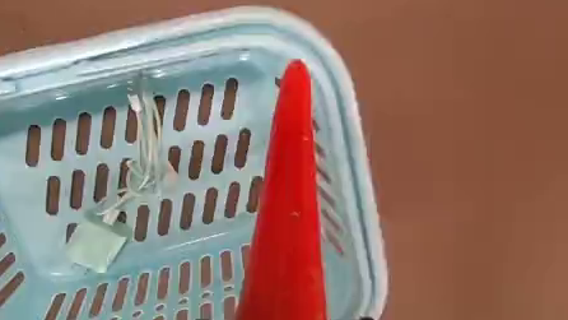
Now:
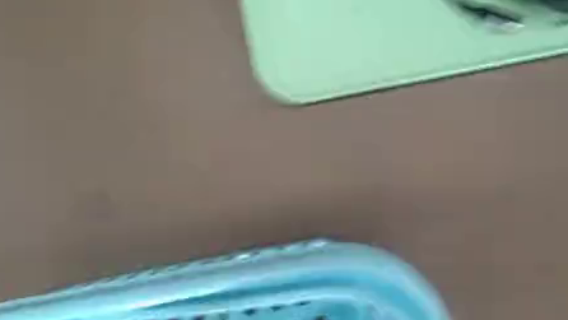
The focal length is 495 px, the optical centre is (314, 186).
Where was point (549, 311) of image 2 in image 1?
[443, 117]
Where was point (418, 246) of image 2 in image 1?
hidden
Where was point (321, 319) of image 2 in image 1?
[245, 131]
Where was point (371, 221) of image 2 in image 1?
hidden
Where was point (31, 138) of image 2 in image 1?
out of view
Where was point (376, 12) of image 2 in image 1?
out of view
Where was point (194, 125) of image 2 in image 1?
out of view
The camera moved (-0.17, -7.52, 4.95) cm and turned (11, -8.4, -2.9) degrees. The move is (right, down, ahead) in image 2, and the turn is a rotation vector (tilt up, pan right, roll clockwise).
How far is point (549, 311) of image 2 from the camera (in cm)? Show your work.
Match in image 1: (443, 117)
Lens distortion: small
With the camera's turn undone = (443, 117) rotated by (-11, 8.4, 2.9) degrees = (524, 220)
Shift in y = 220 − 311 = -91 px
Pixels from centre = 220 − 186 = 34 px
Depth = (focal length × move down − pixels from centre × move ahead) ÷ shift = (495 × (-7.52) − 34 × 4.95) ÷ (-91) = (-3722.4 − 168.3) ÷ (-91) = -3890.7 ÷ (-91) = 42.8 cm
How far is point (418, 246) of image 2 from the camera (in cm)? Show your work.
Match in image 1: hidden, so can't triangulate
Estimated depth ≈ 40.9 cm
